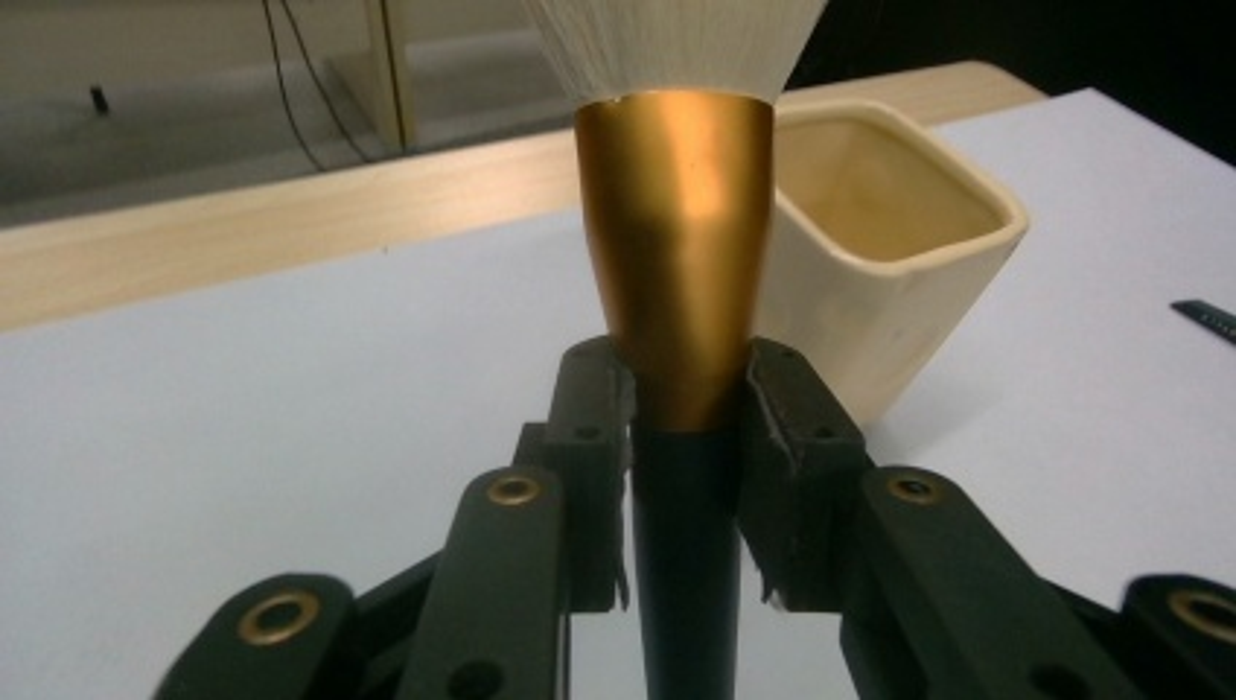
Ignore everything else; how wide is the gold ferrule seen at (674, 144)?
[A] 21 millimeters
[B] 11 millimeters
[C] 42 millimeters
[A] 21 millimeters
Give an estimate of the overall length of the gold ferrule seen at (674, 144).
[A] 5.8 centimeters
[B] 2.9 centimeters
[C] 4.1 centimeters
[C] 4.1 centimeters
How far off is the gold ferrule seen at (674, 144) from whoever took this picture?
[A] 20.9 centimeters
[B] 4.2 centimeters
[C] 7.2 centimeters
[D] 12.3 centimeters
[C] 7.2 centimeters
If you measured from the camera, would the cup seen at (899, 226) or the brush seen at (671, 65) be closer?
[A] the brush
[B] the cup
[A] the brush
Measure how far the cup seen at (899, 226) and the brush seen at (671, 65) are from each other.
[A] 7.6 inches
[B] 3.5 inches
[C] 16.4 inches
[A] 7.6 inches
